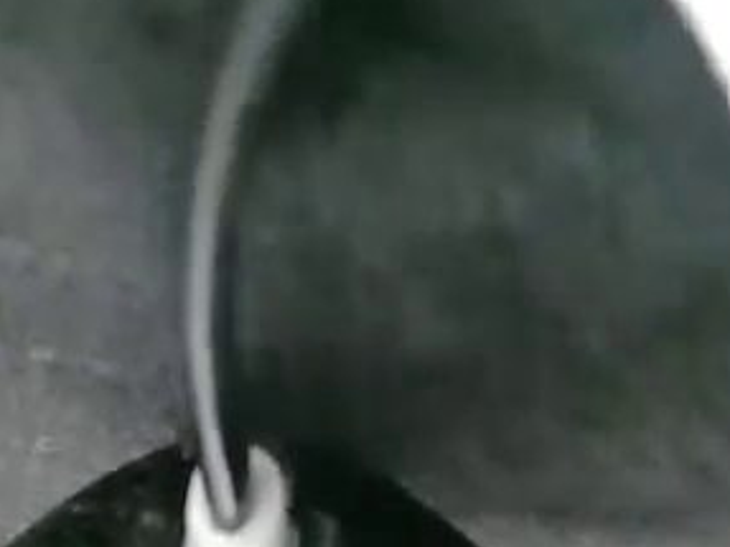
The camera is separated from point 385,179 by 69 mm.
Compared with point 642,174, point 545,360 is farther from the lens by 24 mm.
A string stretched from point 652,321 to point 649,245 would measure 10 mm.
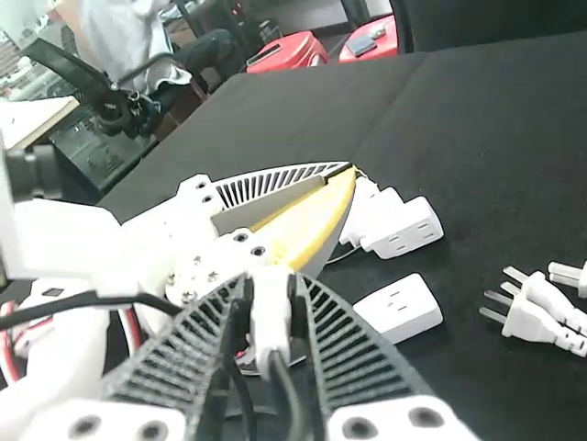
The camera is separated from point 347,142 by 438 mm.
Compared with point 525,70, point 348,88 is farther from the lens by 132 mm.
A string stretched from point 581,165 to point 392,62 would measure 279 mm.
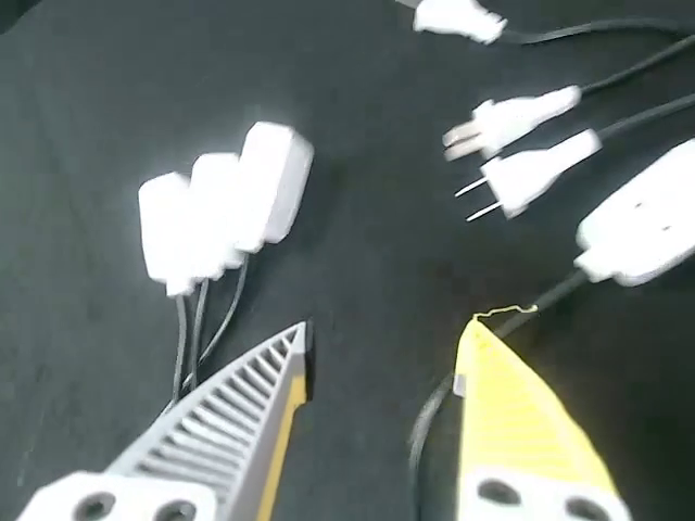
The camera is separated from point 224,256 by 238 mm.
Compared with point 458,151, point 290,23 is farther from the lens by 56 mm.
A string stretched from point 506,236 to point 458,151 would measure 46 mm.
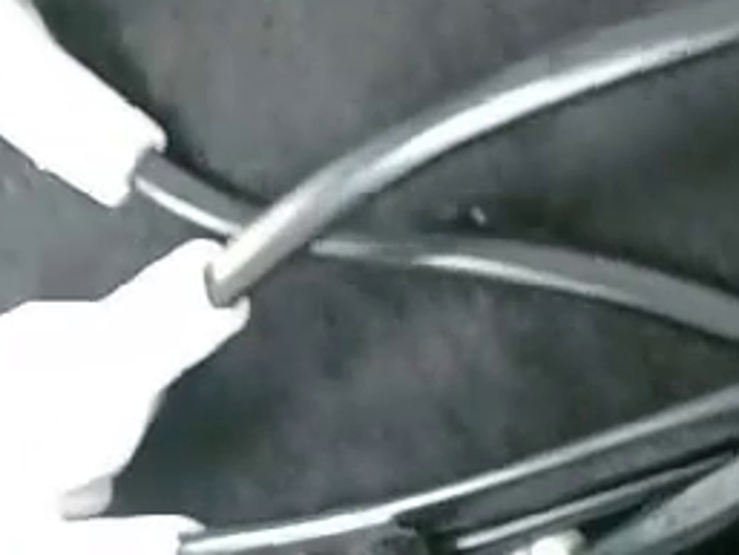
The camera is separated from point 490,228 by 129 mm.
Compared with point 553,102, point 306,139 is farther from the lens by 29 mm.
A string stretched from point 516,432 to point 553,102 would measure 35 mm.
